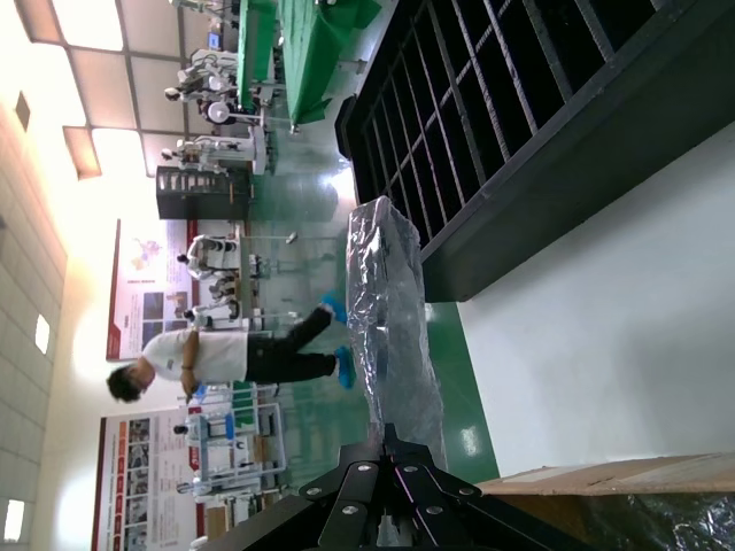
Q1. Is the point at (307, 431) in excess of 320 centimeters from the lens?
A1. Yes.

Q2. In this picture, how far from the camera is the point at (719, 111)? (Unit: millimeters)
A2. 333 millimeters.

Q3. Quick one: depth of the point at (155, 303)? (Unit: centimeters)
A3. 807.5 centimeters.

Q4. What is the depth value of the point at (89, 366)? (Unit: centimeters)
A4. 737.0 centimeters.

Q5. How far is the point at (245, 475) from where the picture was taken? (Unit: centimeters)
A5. 651.4 centimeters.

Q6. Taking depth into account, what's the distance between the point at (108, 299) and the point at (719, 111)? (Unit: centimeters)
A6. 887.6 centimeters.

